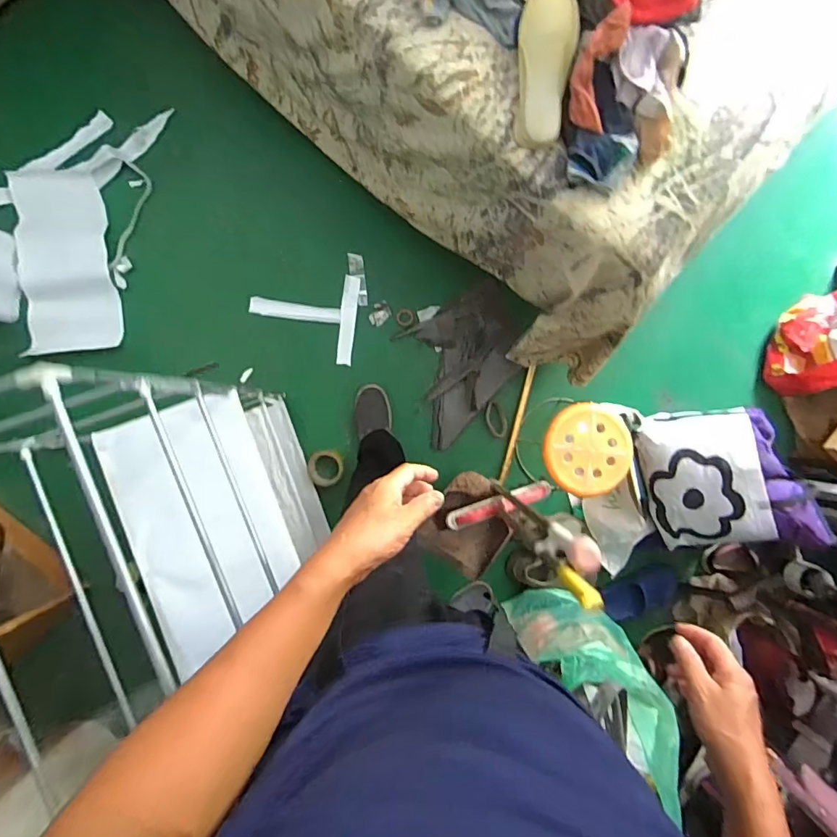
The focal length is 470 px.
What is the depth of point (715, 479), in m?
1.186
